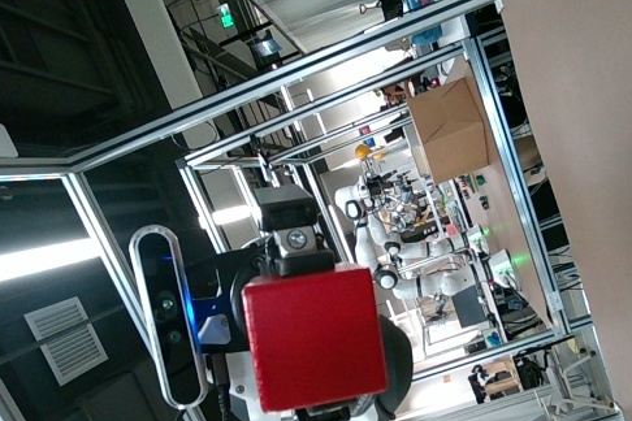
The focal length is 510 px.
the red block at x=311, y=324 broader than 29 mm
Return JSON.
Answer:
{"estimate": true}
